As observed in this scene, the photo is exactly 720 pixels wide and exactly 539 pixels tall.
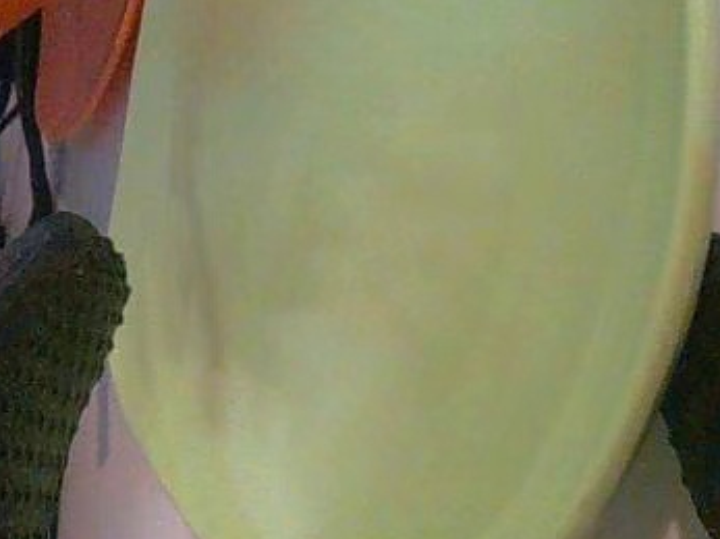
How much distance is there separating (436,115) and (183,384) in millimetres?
131

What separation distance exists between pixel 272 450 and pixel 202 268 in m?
0.065

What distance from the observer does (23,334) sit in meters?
0.077

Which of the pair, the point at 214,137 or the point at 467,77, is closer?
the point at 467,77

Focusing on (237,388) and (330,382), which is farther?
(237,388)

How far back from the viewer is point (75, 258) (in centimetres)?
9.0

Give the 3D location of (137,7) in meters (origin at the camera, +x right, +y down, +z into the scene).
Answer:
(-0.082, -0.096, 0.296)

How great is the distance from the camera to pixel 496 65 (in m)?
0.121

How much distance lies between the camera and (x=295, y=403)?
18.7cm

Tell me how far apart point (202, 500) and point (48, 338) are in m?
0.141

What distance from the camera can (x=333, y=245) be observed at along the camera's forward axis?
171 mm

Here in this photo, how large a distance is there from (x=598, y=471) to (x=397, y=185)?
0.070 m

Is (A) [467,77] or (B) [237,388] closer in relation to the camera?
(A) [467,77]

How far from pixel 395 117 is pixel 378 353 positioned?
43 mm

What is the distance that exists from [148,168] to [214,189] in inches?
1.91

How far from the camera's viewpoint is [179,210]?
253 mm

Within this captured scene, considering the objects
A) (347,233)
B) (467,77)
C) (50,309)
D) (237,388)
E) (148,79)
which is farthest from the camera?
(148,79)

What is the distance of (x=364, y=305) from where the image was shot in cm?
15.9

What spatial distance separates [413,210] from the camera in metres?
0.143

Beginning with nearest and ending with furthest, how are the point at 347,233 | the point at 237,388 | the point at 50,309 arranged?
1. the point at 50,309
2. the point at 347,233
3. the point at 237,388

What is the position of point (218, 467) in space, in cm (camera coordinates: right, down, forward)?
(-3.6, 5.0, 21.4)

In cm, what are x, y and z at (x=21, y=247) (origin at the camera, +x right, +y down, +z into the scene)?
(-3.7, -0.2, 8.9)

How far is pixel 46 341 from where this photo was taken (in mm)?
83
